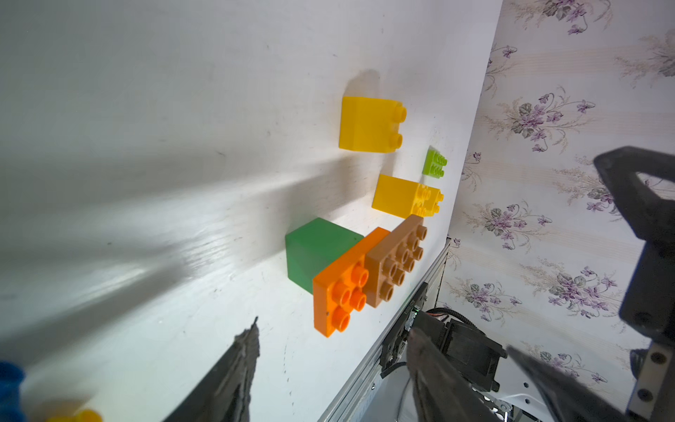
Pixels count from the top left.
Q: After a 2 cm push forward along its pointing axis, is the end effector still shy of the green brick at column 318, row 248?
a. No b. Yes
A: b. Yes
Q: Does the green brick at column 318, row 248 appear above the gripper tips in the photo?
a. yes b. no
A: a. yes
